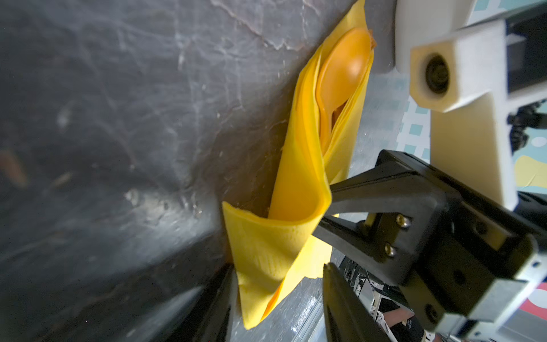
The distance between the lens and pixel (259, 173) is 9.6cm.
From the lens, pixel (459, 61) is about 8.2cm away.
The real-world distance between pixel (452, 123) and pixel (413, 247) is approximately 7.1cm.
